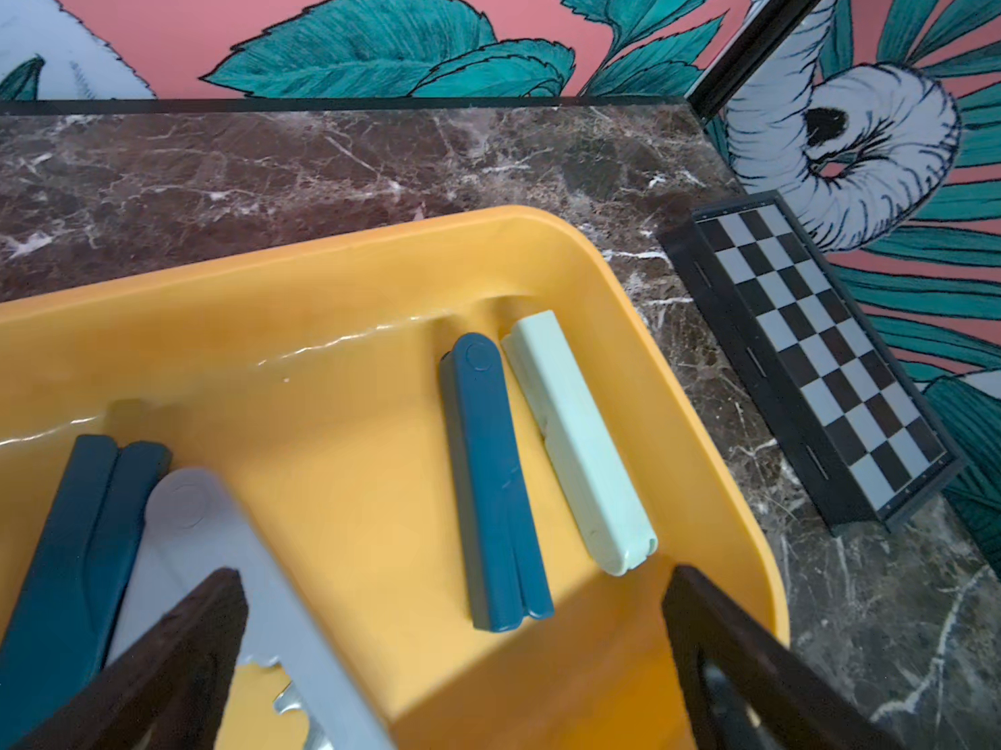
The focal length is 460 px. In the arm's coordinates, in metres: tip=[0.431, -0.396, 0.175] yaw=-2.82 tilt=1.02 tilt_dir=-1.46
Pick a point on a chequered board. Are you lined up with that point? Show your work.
Chequered board: pixel (888, 445)
Going straight down, the gripper lands at: (355, 600)
Error right in the image ≈ 0.370 m
Error up in the image ≈ 0.093 m
Image right, in the arm's axes = (cos(yaw), sin(yaw)) = (cos(-2.82), sin(-2.82)) = (-0.949, -0.316)
Image up, in the arm's axes = (-sin(yaw), cos(yaw)) = (0.316, -0.949)
Move = error right · image right + error up · image up = 0.370 · (-0.949, -0.316) + 0.093 · (0.316, -0.949) = (-0.322, -0.205) m
Target = tip + move = (0.431, -0.396) + (-0.322, -0.205) = (0.109, -0.601) m
Distance to move = √((-0.322)² + (-0.205)²) = 0.382 m
Lined up (within 0.02 m)? 0.382 ≥ 0.02, so no
